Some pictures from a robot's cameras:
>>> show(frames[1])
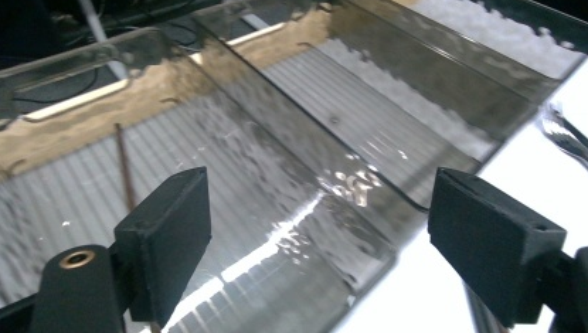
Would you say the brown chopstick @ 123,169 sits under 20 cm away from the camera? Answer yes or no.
No.
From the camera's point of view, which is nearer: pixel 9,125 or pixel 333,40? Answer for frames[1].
Pixel 9,125.
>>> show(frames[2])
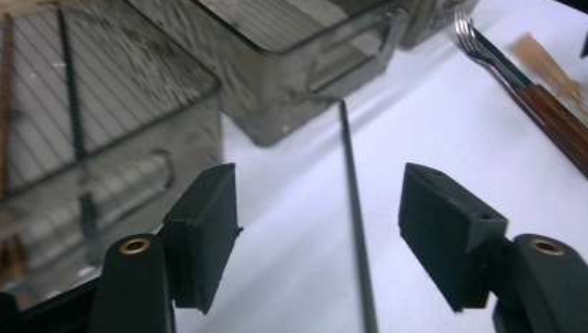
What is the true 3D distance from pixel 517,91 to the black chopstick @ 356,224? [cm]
21.3 cm.
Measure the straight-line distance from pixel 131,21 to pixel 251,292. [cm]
16.5 cm.
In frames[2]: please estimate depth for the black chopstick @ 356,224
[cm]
19.3 cm.
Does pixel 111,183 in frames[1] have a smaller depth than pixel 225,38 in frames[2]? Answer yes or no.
No.
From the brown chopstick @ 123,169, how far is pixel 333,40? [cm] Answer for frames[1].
26.9 cm.
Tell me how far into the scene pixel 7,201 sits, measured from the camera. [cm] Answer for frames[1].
21.0 cm.
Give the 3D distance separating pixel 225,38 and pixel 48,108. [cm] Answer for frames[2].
14.0 cm.
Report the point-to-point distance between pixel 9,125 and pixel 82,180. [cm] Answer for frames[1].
6.3 cm.
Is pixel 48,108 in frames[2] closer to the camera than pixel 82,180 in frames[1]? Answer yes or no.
Yes.
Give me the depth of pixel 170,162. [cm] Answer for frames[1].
26.3 cm.
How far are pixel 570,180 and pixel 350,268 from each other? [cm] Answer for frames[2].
19.7 cm.
